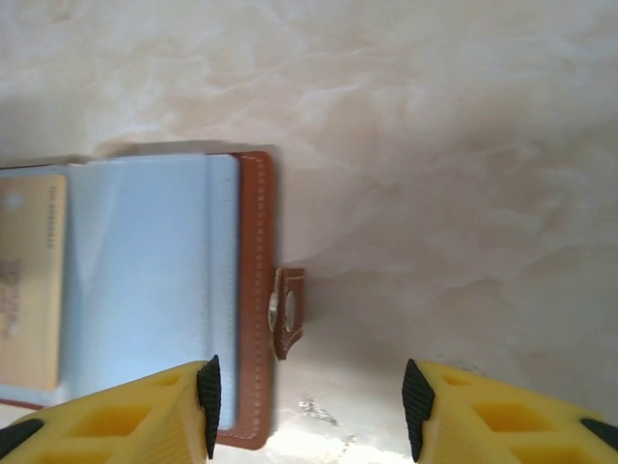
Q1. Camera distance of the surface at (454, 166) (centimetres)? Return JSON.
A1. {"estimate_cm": 12.1}

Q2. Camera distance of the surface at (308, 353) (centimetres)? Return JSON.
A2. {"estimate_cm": 13.2}

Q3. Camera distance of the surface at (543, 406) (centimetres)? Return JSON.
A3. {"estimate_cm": 6.7}

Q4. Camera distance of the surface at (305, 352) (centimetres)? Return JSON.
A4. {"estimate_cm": 13.2}

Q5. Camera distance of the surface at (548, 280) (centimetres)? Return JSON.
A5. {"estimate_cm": 11.2}

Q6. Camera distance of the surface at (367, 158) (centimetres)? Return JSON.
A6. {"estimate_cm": 12.9}

